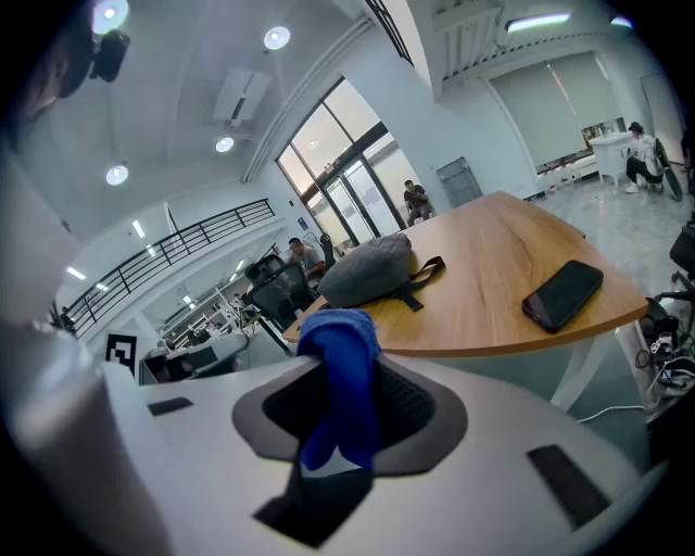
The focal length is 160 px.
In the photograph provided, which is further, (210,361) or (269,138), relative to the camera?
(269,138)

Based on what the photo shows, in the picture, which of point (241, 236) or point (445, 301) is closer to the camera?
point (445, 301)

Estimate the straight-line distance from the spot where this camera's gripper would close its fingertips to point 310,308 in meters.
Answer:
0.77

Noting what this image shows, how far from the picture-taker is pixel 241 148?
4.46m

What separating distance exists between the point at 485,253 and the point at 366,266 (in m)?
0.34

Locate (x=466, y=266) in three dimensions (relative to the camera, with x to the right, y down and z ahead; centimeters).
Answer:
(31.6, -1.8, 38.6)

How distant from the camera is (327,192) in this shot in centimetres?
491.3

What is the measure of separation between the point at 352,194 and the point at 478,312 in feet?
16.07

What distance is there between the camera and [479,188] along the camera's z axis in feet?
8.47

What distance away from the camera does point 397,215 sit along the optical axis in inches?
164.56

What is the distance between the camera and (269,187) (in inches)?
217.72

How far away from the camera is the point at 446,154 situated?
2653 millimetres

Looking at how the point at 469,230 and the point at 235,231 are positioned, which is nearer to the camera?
the point at 469,230

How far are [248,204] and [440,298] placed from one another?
680.4 centimetres

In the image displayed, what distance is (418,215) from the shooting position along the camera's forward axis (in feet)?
10.89

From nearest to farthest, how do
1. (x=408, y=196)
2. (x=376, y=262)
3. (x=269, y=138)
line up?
(x=376, y=262) < (x=408, y=196) < (x=269, y=138)

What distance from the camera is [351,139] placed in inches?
143.66

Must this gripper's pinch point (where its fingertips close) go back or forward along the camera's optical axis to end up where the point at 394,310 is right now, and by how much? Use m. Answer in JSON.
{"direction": "forward", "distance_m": 0.316}

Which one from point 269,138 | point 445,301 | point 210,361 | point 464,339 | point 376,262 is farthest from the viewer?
point 269,138

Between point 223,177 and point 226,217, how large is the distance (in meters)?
1.64

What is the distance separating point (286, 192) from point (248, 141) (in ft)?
7.94

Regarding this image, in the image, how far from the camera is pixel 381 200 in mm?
4203

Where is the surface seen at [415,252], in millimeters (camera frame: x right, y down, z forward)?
(289, -91, 680)

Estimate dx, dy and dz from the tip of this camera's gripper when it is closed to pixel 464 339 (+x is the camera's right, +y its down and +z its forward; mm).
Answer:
(206, 61, 131)

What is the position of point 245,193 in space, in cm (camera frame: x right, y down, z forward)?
(-393.9, -304.6, 532.1)

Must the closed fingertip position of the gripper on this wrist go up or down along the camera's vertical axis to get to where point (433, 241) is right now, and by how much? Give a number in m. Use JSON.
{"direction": "up", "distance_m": 0.191}

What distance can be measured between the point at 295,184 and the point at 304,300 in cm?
540.7
